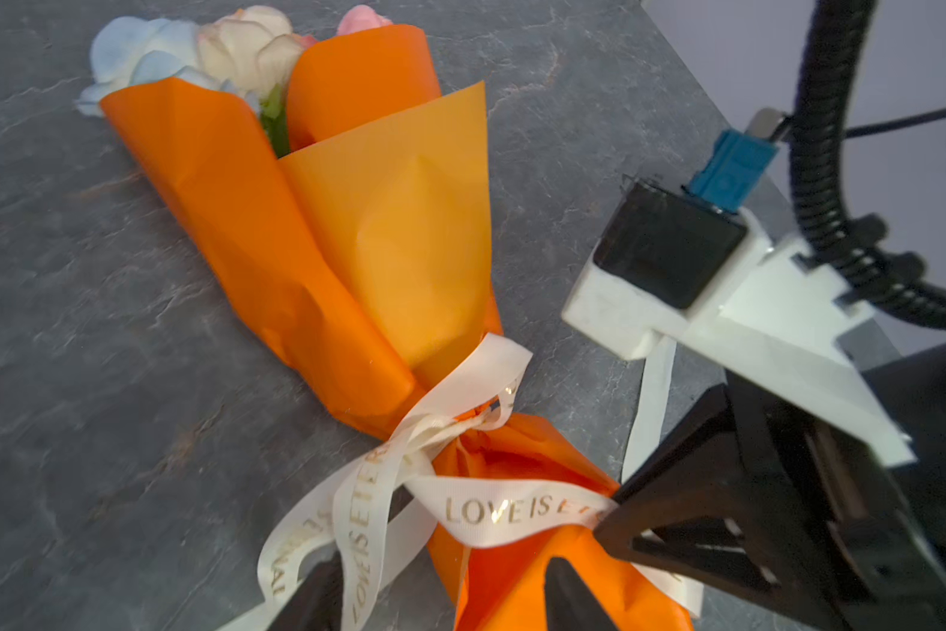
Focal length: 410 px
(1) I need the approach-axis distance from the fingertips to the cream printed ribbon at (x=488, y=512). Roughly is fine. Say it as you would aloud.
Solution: six centimetres
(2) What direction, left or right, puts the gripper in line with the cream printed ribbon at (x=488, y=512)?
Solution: right
